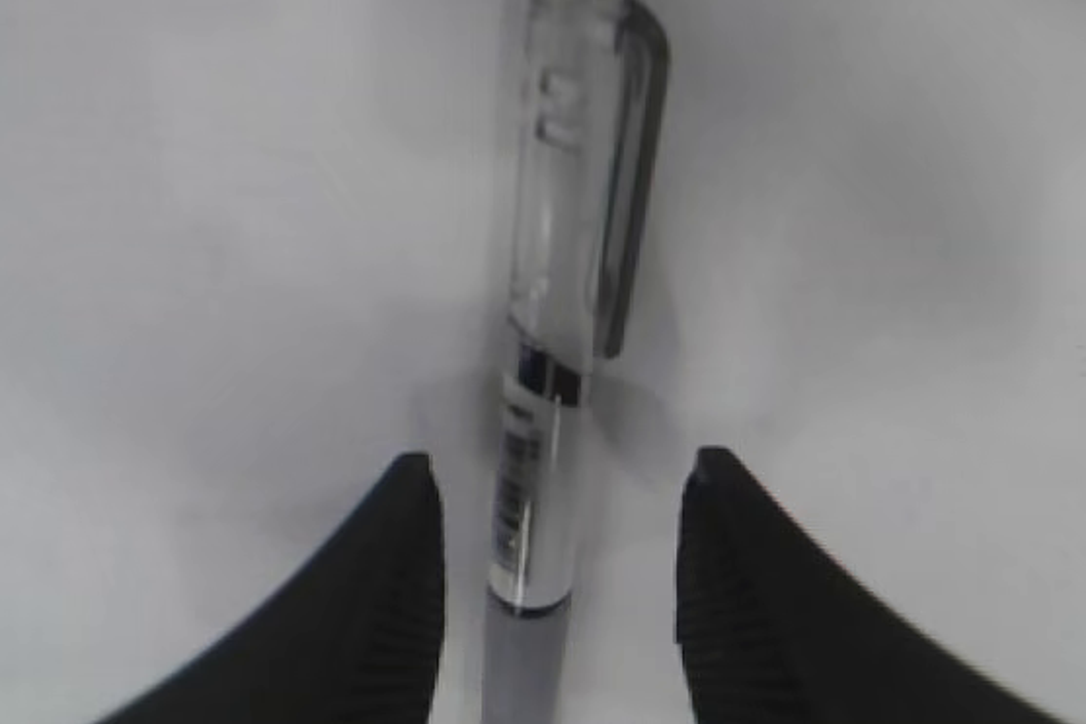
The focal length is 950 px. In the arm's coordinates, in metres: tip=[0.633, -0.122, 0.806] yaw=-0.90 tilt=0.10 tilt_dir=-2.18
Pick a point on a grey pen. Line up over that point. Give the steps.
Grey pen: pixel (597, 51)
Spot straight below the gripper: (556, 477)
Offset right in the image ~ 0.004 m
Offset up in the image ~ 0.054 m
Image right, in the arm's axes = (cos(yaw), sin(yaw)) = (cos(-0.90), sin(-0.90)) = (0.622, -0.783)
Image up, in the arm's axes = (-sin(yaw), cos(yaw)) = (0.783, 0.622)
Move = offset right * image right + offset up * image up = 0.004 * (0.622, -0.783) + 0.054 * (0.783, 0.622) = (0.045, 0.030) m
New position = tip + move = (0.633, -0.122) + (0.045, 0.030) = (0.678, -0.092) m
Distance to move = sqrt(0.045**2 + 0.030**2) = 0.054 m
Lined up to begin with (within 0.02 m)? 0.054 >= 0.02, so no
